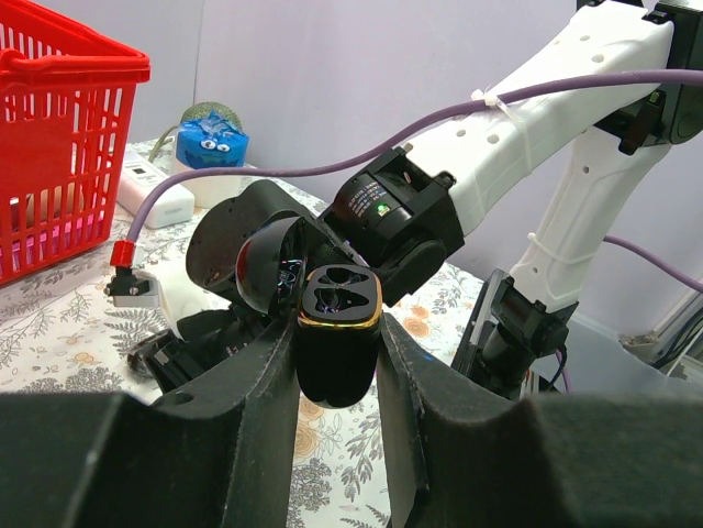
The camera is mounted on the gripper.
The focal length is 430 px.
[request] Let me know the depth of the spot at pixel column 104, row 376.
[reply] It's about 406 millimeters away.
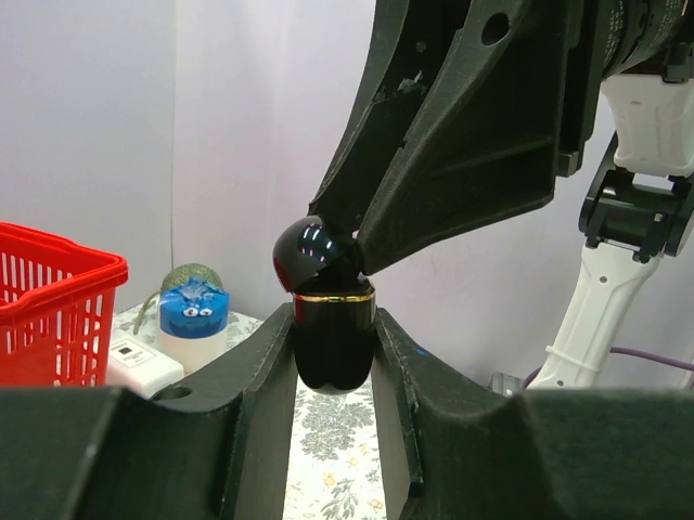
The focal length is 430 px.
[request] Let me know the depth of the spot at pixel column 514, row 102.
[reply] It's about 146 millimeters away.
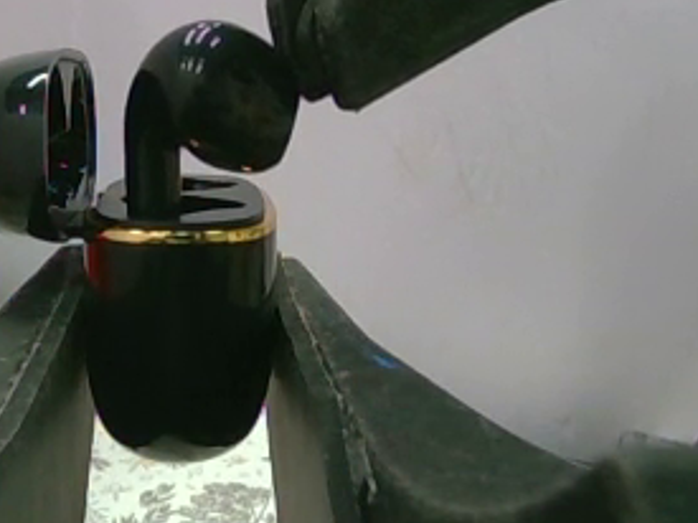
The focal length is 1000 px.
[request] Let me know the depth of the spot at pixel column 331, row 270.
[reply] It's about 855 millimeters away.
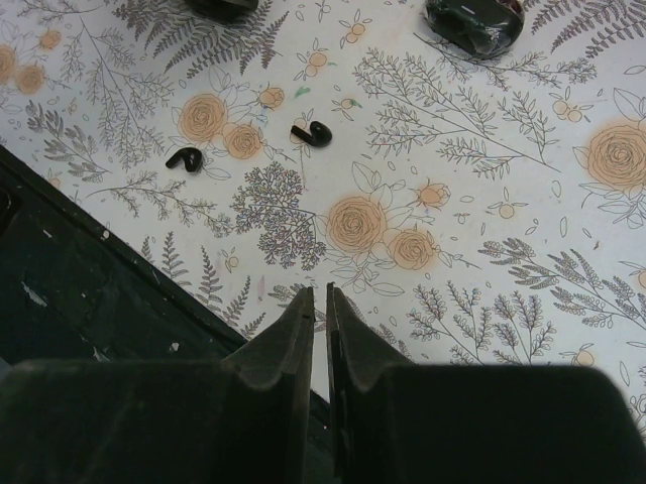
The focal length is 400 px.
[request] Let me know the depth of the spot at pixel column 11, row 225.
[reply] It's about 331 millimeters away.
